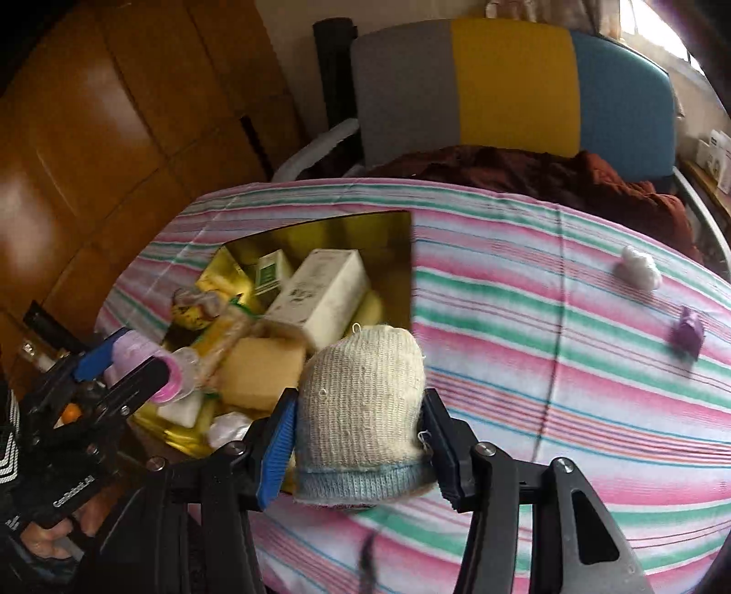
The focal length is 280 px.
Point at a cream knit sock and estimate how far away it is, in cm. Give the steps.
Location: (361, 398)
Opposite edges: (296, 416), (420, 414)
Apparent span = √((420 - 296)² + (416 - 414)²) = 124 px
Actual span ≈ 4.7 cm
Distance from the camera = focal length × actual span / apparent span = 280 × 4.7 / 124 = 10.6 cm
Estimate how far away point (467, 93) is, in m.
0.587
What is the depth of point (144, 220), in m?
0.712
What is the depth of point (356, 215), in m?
0.304
